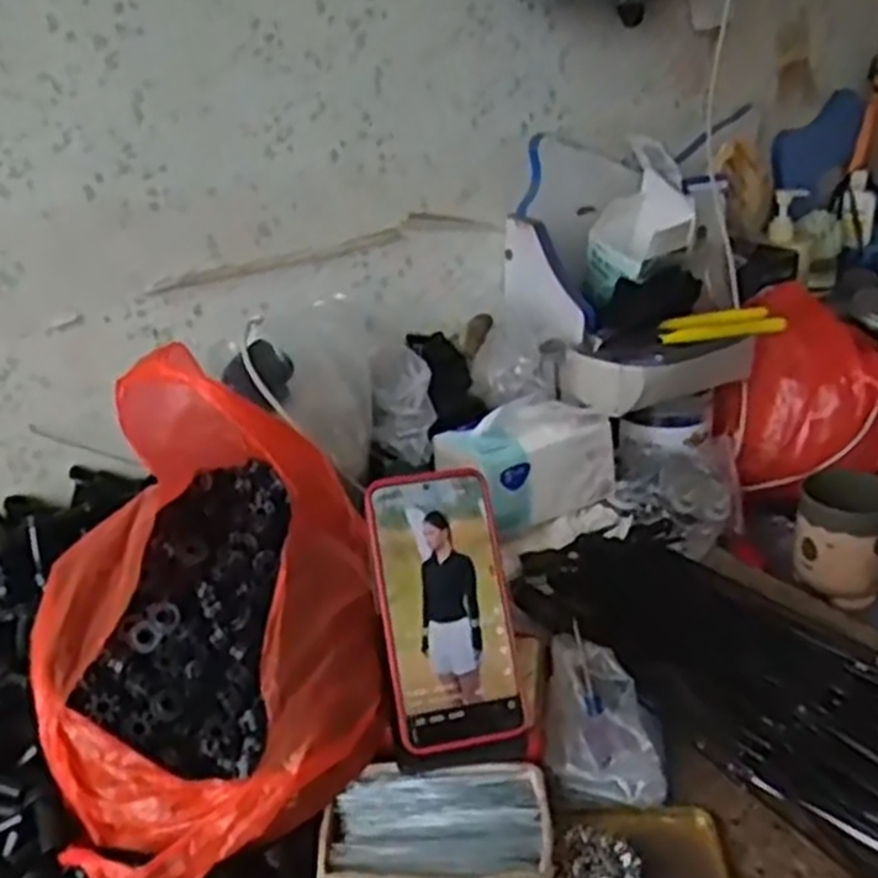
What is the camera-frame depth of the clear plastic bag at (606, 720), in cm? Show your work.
Edges: (577, 632), (577, 808)
Actual size across the view ≈ 11.5 cm
Apparent size = 808 − 632 = 176 px
Focal length ≈ 920 px
Distance = focal length × actual size / apparent size = 920 × 11.5 / 176 = 60.1 cm
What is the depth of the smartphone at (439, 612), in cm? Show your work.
Edges: (423, 472), (468, 748)
Actual size across the view ≈ 17.1 cm
Apparent size = √((468 − 423)² + (748 − 472)²) = 280 px
Distance = focal length × actual size / apparent size = 920 × 17.1 / 280 = 56.2 cm
